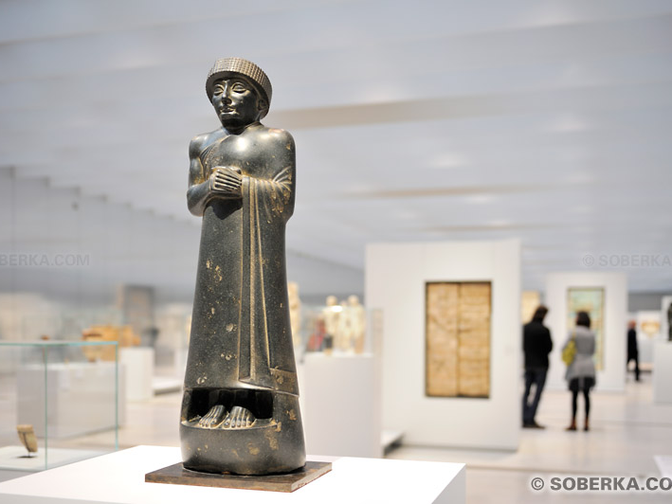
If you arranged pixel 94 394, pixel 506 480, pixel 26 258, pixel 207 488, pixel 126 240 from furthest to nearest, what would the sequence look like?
pixel 126 240 > pixel 26 258 > pixel 506 480 > pixel 94 394 > pixel 207 488

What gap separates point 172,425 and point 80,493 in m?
8.75

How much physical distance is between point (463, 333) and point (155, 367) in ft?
44.2

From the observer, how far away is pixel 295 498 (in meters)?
2.66

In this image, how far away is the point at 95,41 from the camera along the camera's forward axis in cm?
731

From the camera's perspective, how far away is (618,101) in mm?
8416

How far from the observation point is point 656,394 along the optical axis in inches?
615

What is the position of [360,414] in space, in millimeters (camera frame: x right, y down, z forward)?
(253, 1669, 7723)

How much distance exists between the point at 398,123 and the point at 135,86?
11.1 feet

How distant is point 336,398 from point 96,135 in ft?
17.9

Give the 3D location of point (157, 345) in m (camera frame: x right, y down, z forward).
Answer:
(-4.95, 2.59, 20.87)

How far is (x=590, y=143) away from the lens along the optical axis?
417 inches

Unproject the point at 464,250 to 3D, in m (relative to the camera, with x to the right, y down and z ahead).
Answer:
(1.70, -0.02, 9.94)

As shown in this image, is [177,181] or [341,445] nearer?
[341,445]

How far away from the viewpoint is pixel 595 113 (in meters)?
9.24

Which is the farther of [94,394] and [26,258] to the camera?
[26,258]

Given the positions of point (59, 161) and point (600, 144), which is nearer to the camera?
point (600, 144)

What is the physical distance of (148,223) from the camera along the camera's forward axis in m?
18.8

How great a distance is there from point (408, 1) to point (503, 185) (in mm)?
8061

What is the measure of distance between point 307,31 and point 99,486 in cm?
474

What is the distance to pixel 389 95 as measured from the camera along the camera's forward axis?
328 inches

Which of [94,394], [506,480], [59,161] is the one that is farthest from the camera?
[59,161]

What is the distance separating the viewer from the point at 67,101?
28.3ft
